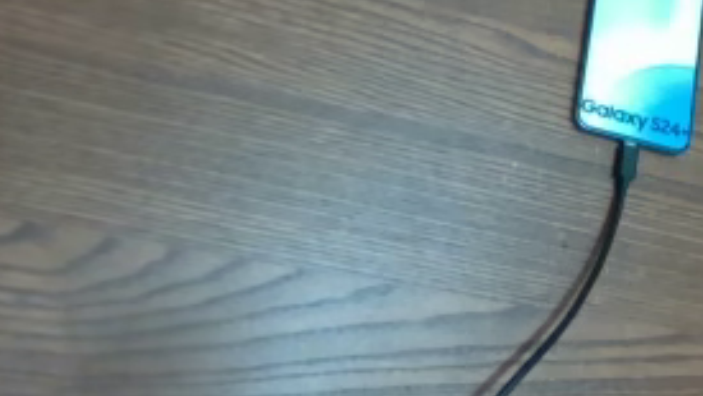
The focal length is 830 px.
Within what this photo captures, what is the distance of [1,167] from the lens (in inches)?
16.83

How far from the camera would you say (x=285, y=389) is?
0.43 meters

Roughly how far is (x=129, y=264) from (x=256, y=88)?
0.11 meters

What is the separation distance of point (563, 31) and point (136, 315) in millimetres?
287

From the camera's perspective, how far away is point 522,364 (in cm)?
44.5

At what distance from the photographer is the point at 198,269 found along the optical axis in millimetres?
432

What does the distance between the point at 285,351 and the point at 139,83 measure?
0.16 meters

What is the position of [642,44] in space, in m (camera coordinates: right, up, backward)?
(0.178, 0.094, -0.487)

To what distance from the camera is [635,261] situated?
0.47 m

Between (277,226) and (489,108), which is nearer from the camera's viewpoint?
(277,226)

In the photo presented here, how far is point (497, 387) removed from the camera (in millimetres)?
441

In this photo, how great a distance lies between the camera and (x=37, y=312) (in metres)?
0.42

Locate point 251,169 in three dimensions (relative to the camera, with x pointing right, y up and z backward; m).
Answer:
(-0.050, 0.015, -0.444)

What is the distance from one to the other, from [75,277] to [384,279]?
151 millimetres

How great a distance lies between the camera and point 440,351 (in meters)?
0.44

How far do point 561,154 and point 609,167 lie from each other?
0.03 meters

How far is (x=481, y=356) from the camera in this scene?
17.45 inches

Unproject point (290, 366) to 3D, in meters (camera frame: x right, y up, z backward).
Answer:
(-0.030, -0.085, -0.429)

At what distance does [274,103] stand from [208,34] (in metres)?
0.05

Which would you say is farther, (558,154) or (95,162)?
(558,154)

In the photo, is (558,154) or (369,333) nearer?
(369,333)
